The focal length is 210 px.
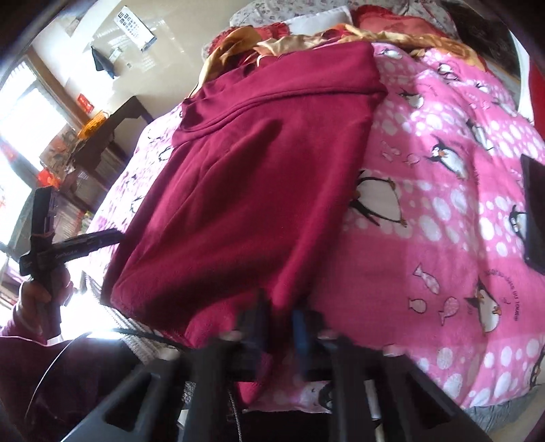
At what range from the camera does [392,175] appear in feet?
0.507

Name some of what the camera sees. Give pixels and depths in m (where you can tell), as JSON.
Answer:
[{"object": "grey floral pillow", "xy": [272, 10]}, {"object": "dark wooden side table", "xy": [112, 125], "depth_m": 1.138}, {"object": "bright window", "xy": [30, 112]}, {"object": "eye chart", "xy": [135, 25]}, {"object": "red ruffled cushion", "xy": [402, 25]}]

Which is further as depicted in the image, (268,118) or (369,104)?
(268,118)

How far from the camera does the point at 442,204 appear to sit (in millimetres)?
131

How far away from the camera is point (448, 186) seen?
135 millimetres

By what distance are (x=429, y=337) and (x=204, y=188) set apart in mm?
217

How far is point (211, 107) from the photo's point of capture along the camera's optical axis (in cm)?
33.9

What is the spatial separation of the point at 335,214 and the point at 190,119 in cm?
37.9

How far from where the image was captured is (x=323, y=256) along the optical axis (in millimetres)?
130

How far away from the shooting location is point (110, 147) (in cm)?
171.7

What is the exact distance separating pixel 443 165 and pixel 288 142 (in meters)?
0.161

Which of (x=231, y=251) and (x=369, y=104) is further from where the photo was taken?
(x=369, y=104)

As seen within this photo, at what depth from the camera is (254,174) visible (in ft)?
0.634

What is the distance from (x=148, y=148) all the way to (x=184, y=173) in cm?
29.8

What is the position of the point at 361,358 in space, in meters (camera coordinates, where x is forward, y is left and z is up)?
(0.061, -0.031, -0.041)

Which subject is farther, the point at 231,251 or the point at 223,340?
the point at 231,251

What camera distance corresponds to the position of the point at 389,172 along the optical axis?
0.157m

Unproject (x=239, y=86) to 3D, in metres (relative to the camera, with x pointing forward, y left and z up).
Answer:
(0.309, 0.064, 0.288)
